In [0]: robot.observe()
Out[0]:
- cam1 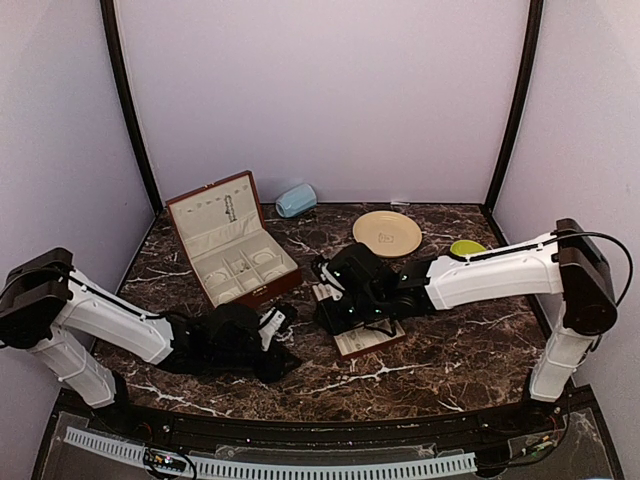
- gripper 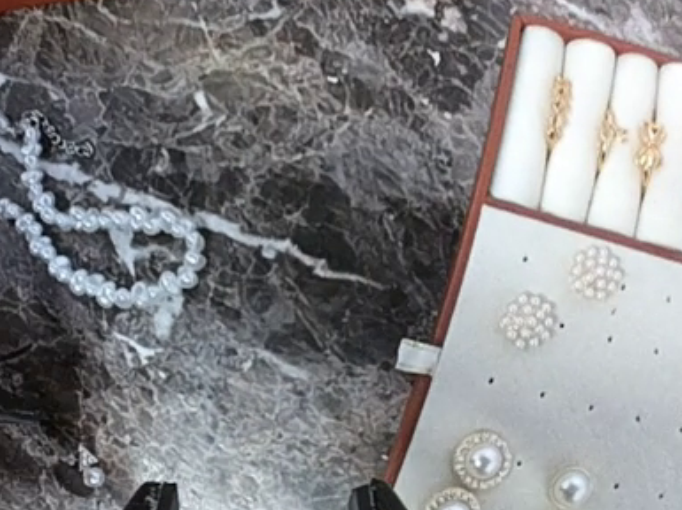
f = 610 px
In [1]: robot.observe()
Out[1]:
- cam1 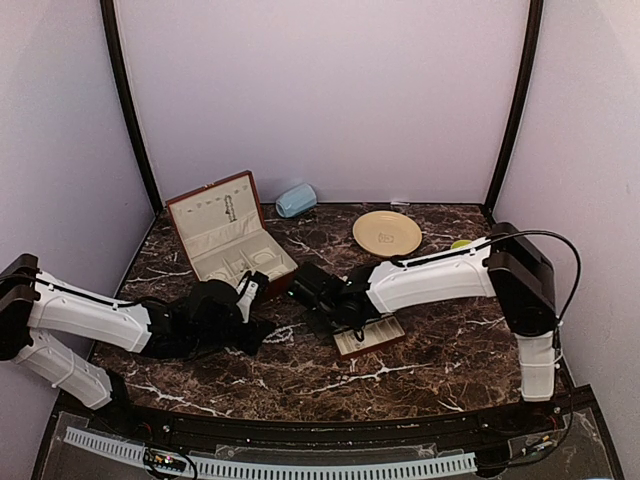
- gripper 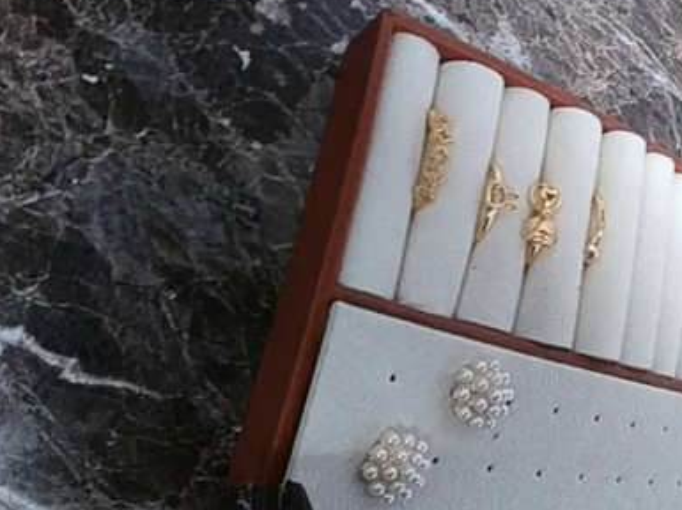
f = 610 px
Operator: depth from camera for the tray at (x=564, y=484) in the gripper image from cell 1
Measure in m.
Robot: 0.130
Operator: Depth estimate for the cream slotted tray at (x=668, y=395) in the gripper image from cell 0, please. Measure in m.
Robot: 0.148
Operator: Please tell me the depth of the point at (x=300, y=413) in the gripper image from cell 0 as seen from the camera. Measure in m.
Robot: 0.181
